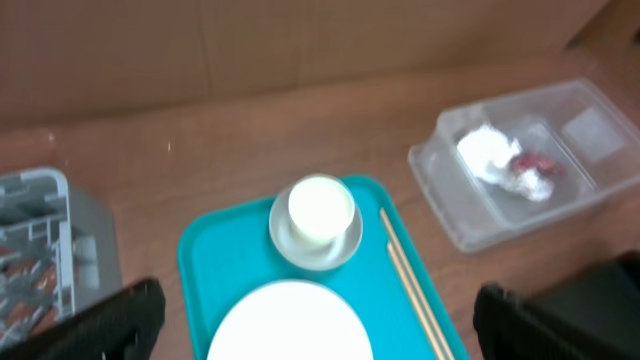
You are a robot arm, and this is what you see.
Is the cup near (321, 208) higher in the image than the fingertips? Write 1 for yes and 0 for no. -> 1
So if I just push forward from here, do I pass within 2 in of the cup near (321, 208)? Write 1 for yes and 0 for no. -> 0
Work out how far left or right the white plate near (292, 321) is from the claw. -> left by 3.4 cm
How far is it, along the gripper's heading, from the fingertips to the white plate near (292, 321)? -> ~20.8 cm
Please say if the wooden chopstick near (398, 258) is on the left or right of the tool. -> right
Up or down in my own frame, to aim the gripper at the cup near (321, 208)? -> down
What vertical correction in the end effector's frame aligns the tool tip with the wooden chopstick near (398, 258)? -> down by 22.7 cm
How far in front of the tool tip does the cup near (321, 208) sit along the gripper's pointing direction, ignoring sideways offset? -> ~25.6 cm
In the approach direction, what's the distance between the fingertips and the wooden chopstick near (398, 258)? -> ~29.2 cm
